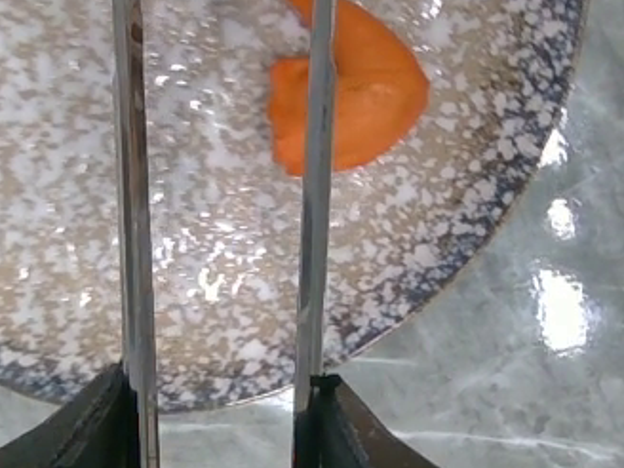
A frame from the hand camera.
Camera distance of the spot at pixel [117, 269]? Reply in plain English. The spot at pixel [117, 269] is at a depth of 26.0 cm.
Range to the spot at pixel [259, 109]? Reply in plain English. Measured from the camera, the spot at pixel [259, 109] is 24.7 cm away.
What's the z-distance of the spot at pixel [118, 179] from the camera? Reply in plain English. Seen from the camera, the spot at pixel [118, 179] lies at a depth of 24.9 cm.
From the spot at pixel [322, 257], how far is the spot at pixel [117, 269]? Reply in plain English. Measured point to point, the spot at pixel [322, 257] and the spot at pixel [117, 269] are 7.3 cm apart.
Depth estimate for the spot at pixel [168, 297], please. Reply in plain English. The spot at pixel [168, 297] appears at a camera distance of 26.2 cm.
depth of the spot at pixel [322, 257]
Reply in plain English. From the lens, the spot at pixel [322, 257] is about 25.4 cm away.
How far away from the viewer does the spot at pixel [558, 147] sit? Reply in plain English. The estimated depth of the spot at pixel [558, 147] from the camera is 25.9 cm.
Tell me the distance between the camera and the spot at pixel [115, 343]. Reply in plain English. From the lens, the spot at pixel [115, 343] is about 26.3 cm away.
